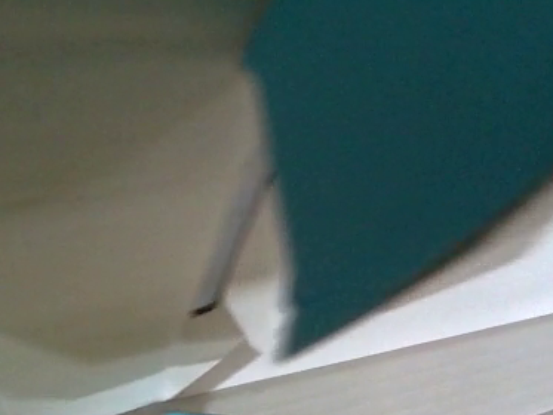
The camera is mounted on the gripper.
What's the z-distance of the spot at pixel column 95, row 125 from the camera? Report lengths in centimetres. 14.5 cm.
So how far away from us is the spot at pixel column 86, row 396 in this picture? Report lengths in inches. 4.7 in.
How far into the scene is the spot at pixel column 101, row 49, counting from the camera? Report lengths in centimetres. 15.3 cm.
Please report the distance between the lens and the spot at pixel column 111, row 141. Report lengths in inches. 5.7 in.
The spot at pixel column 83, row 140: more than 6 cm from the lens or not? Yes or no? Yes.
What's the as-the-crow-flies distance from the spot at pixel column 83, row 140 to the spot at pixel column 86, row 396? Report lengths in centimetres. 5.9 cm.
